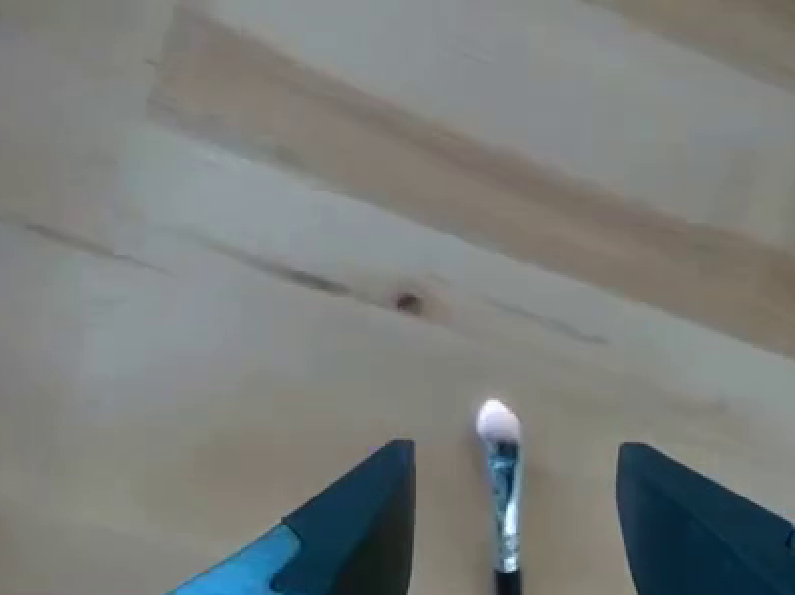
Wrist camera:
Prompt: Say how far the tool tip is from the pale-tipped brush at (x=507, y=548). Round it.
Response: about 0.04 meters

